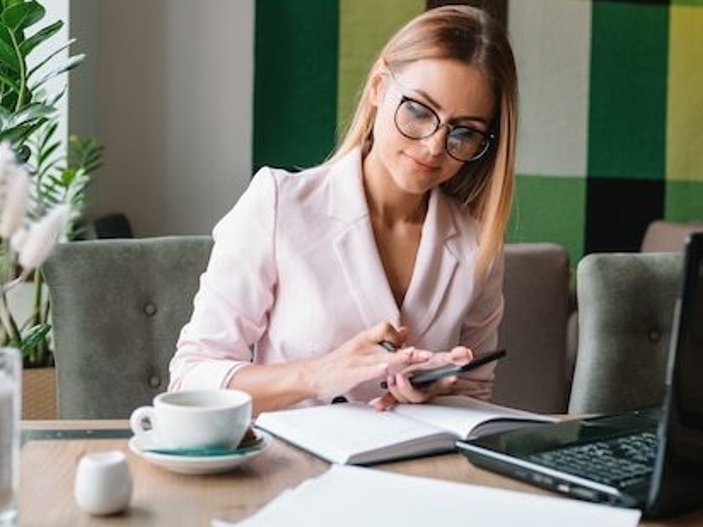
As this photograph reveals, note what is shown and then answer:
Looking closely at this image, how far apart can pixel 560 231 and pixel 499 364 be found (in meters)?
1.86

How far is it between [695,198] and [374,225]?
2.54 metres

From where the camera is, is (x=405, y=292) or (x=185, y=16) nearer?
(x=405, y=292)

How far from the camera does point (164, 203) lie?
3714 mm

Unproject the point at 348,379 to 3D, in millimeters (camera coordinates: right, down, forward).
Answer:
(-3, 143, 1366)

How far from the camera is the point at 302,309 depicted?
5.33ft

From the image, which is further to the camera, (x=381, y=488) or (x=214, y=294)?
(x=214, y=294)

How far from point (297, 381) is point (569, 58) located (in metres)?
2.75

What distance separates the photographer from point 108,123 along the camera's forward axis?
3644 mm

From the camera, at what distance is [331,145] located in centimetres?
379

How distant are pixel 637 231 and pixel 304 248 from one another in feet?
8.40

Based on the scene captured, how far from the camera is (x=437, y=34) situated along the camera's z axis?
1.63 metres

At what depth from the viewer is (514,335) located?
2186 mm

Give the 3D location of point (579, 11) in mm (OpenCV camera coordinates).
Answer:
(801, -888, 3874)

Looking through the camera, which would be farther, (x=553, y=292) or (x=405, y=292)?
(x=553, y=292)

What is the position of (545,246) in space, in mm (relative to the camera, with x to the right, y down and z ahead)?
(398, -35, 2267)

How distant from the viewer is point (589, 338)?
5.98 ft

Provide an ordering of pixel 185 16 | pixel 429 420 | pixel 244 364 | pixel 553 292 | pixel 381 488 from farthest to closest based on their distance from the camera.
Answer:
pixel 185 16 → pixel 553 292 → pixel 244 364 → pixel 429 420 → pixel 381 488

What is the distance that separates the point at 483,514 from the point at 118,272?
3.41 feet

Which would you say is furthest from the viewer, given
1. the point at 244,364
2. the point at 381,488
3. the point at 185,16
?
the point at 185,16

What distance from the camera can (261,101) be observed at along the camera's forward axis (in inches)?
147

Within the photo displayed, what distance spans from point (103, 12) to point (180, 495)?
2.85m

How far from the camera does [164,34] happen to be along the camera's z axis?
3657 mm
